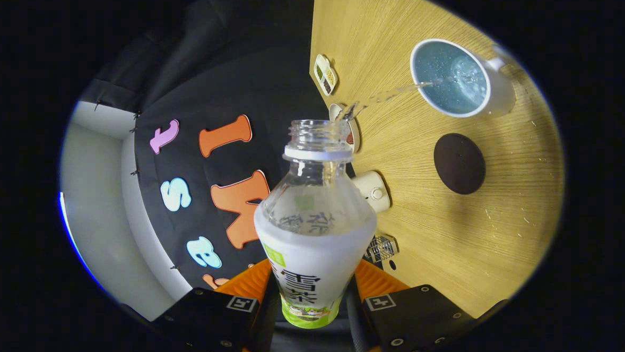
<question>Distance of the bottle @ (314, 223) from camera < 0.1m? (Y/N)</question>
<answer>Y.</answer>
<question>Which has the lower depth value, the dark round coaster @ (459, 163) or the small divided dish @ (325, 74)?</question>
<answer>It's the dark round coaster.</answer>
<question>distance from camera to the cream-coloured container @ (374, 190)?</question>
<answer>I'd estimate 41.3cm.</answer>
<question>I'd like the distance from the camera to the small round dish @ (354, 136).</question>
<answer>Roughly 50.2cm.</answer>
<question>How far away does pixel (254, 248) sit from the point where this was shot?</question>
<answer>Pixel (254, 248) sits about 73.9cm away.</answer>
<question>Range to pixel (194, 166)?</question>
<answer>Roughly 77.1cm.</answer>
